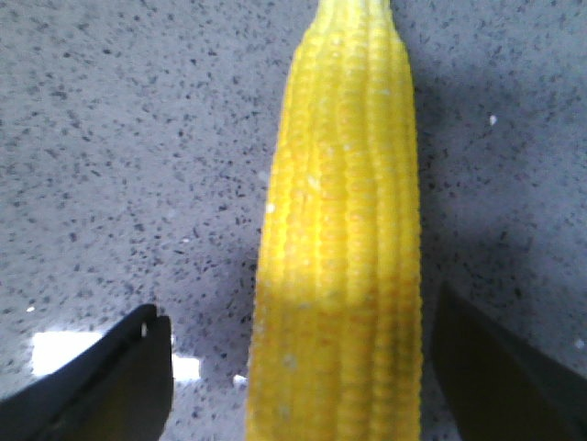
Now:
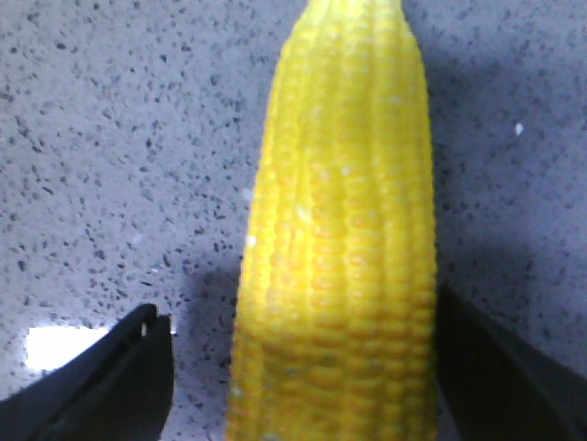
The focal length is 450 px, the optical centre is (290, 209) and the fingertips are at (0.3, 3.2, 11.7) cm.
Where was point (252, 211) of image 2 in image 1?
[271, 184]
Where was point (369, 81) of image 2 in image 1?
[365, 76]
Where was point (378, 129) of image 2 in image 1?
[372, 114]
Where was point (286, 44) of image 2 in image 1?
[298, 48]
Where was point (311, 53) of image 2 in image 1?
[319, 55]
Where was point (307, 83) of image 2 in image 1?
[316, 79]
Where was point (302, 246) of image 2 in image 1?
[312, 208]
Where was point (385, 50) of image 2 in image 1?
[378, 52]
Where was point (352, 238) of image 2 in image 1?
[352, 200]
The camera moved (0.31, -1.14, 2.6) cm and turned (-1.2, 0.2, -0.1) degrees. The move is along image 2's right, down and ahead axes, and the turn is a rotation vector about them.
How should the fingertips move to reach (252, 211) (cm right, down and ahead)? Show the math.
In image 1: (271, 184)
Lens distortion: small
With the camera's turn undone = (271, 184) rotated by (1.2, -0.2, 0.1) degrees = (269, 174)
Disparity in y = 174 - 211 = -37 px
Pixels from centre = 174 - 209 = -35 px
Depth = (focal length * move down - pixels from centre * move ahead) / disparity = (450 * (-1.14) - (-35) * 2.6) / (-37) = (-513 - (-91)) / (-37) = -422 / (-37) = 11.4 cm
Right of the camera = (x - centre x) * depth / focal length = (252 - 290) * 11.4 / 450 = -1.0 cm
Down from the camera = (y - centre y) * depth / focal length = (211 - 209) * 11.4 / 450 = 0.1 cm
Offset = (right, down, depth) - fingertips = (-1.0, 0.1, 11.4) - (0.3, 3.2, 11.7) = (-1.3, -3.1, -0.3) cm
Would closing now pinch that exact spot? no
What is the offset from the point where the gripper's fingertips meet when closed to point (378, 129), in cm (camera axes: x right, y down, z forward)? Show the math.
In image 1: (372, 114)
Lens distortion: small
With the camera's turn undone = (372, 114) rotated by (1.2, -0.2, 0.1) degrees = (371, 104)
Disparity in y = 104 - 129 = -25 px
Pixels from centre = 104 - 209 = -105 px
Depth = (focal length * move down - pixels from centre * move ahead) / disparity = (450 * (-1.14) - (-105) * 2.6) / (-25) = (-513 - (-273)) / (-25) = -240 / (-25) = 9.6 cm
Right of the camera = (x - centre x) * depth / focal length = (378 - 290) * 9.6 / 450 = 1.9 cm
Down from the camera = (y - centre y) * depth / focal length = (129 - 209) * 9.6 / 450 = -1.7 cm
Offset = (right, down, depth) - fingertips = (1.9, -1.7, 9.6) - (0.3, 3.2, 11.7) = (1.6, -4.9, -2.1) cm
Would closing now pinch that exact spot? no
